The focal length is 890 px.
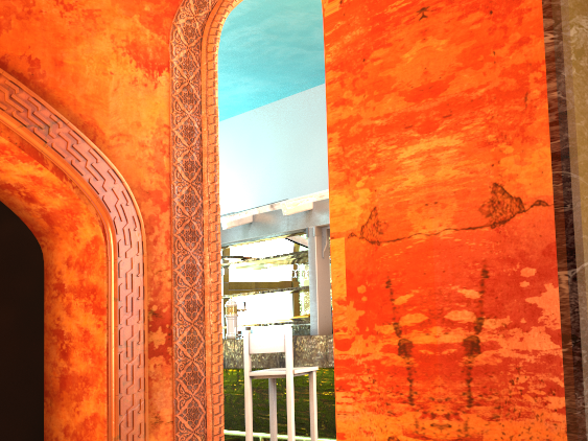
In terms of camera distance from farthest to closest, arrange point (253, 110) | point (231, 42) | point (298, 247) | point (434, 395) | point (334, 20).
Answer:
point (253, 110) → point (298, 247) → point (231, 42) → point (334, 20) → point (434, 395)

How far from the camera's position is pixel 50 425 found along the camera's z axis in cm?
558

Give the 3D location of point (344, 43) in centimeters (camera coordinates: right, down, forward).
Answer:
(19, -67, 337)

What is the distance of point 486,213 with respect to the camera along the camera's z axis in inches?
108

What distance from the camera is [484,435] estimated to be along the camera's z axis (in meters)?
2.70

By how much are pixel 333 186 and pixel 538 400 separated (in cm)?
121

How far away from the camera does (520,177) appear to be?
2.63m

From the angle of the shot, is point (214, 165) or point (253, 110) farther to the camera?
point (253, 110)

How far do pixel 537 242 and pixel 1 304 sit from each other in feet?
12.7

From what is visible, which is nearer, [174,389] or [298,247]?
[174,389]

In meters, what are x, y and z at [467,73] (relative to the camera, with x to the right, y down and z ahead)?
(0.56, -0.48, 2.84)

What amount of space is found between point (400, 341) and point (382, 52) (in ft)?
3.37

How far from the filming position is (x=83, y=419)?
17.2ft

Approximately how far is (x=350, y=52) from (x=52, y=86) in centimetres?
228

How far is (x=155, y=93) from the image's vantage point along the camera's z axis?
5413 millimetres

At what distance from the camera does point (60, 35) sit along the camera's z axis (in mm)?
5115

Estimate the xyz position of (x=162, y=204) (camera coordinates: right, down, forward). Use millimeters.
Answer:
(-732, -93, 5360)

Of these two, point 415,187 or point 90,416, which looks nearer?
point 415,187

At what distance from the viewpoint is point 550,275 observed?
2.52 m

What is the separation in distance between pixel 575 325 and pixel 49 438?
394 cm

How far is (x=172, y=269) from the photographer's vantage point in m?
5.34

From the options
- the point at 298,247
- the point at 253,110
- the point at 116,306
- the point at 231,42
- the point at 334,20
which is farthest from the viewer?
the point at 253,110

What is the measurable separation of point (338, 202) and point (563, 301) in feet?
3.61
